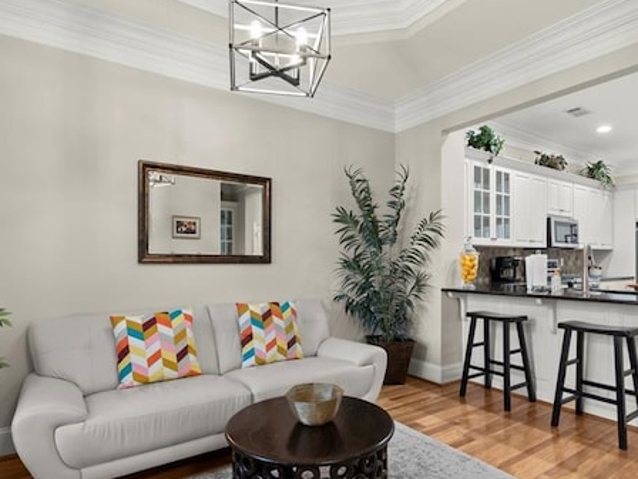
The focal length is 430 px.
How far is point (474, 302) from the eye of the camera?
13.8 ft

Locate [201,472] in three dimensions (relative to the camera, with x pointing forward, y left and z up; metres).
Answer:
(2.48, 0.68, -1.35)

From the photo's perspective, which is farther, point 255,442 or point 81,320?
point 81,320

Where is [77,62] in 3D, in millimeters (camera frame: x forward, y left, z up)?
(3066, 1656, 1218)

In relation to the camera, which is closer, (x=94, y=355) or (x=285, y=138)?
(x=94, y=355)

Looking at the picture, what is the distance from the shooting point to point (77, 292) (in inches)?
119

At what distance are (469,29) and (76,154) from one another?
2.93 m

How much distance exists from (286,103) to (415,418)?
292 cm

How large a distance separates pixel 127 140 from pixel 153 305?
1232mm

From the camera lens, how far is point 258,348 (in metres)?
3.22

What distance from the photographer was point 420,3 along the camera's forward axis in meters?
2.98

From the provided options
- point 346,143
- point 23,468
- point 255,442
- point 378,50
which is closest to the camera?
point 255,442

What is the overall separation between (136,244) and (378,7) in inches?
96.9

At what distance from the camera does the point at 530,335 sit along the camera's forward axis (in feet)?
12.3

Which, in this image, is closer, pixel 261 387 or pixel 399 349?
pixel 261 387

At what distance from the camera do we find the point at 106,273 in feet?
10.2

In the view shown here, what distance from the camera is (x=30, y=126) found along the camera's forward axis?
9.52 ft

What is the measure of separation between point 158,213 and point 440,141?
8.80 feet

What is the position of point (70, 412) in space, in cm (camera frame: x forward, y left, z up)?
(207, 118, -83)

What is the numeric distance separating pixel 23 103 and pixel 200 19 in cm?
129

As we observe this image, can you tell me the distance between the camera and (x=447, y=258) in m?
4.23

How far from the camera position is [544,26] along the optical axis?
9.95 ft

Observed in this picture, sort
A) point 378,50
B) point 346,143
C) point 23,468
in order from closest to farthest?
point 23,468
point 378,50
point 346,143
